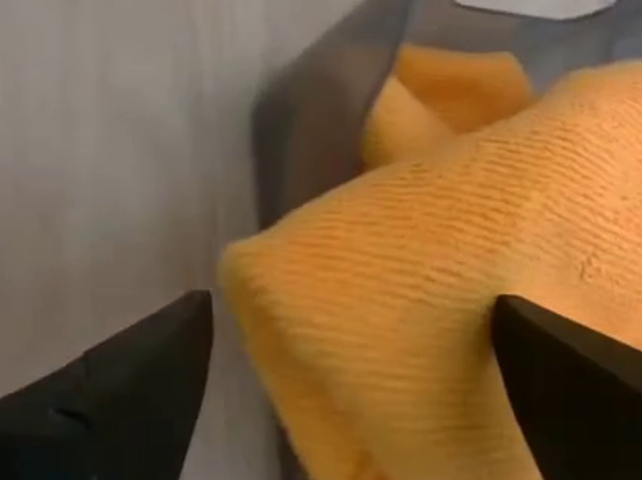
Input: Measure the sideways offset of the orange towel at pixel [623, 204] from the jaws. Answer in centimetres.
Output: Right 6.1 cm
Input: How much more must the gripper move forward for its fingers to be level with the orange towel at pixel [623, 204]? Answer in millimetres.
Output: Around 18 mm
